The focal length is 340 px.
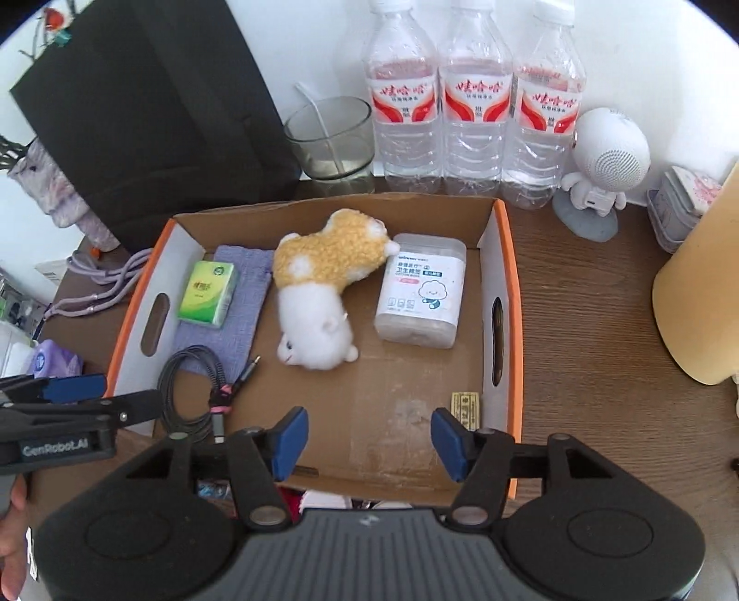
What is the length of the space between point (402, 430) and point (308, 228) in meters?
0.195

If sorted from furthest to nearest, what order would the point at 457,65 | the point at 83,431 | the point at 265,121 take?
the point at 265,121, the point at 457,65, the point at 83,431

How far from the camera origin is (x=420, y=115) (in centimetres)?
24.4

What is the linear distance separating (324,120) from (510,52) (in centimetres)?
18.9

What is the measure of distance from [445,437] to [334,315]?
0.163 m

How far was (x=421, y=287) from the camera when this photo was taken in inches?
9.99

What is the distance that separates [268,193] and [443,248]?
0.621ft

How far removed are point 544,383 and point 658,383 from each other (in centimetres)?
12.3

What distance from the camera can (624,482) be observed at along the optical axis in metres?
0.055

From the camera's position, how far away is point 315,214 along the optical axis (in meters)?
0.288

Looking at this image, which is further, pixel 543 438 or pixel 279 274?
pixel 279 274

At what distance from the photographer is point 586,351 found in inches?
10.03

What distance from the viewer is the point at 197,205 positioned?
11.99 inches

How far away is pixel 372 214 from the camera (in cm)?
28.0

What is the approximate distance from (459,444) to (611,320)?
0.848 ft

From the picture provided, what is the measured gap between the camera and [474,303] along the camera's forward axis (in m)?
0.284

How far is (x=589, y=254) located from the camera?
0.290 metres

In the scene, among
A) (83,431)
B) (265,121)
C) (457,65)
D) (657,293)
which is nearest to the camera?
(83,431)

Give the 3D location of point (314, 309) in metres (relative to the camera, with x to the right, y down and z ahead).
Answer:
(-0.042, -0.017, 0.256)

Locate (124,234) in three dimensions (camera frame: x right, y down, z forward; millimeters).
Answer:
(-330, -131, 360)

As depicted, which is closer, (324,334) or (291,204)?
(324,334)

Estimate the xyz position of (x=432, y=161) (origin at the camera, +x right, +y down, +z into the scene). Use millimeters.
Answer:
(57, -161, 291)

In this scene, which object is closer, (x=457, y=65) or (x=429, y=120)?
(x=457, y=65)
